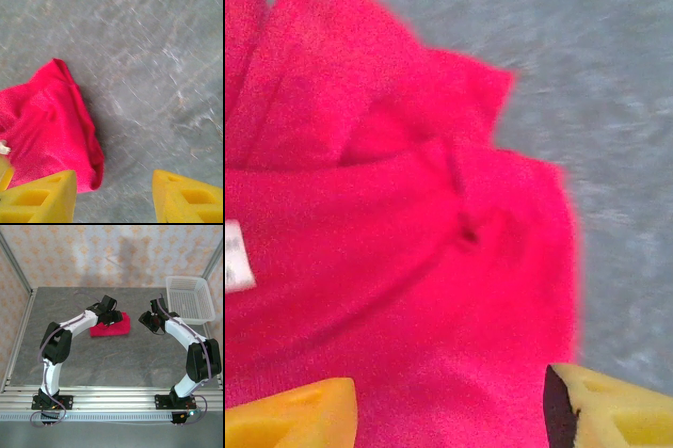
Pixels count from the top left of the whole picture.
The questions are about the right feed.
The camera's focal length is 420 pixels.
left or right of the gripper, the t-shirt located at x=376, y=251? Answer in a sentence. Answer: Relative to the gripper, the t-shirt located at x=376, y=251 is on the left.
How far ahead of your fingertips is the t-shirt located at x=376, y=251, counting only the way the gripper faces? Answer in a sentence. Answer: Measured along the approach axis, the fingertips are short of the t-shirt located at x=376, y=251 by 0.060 metres.
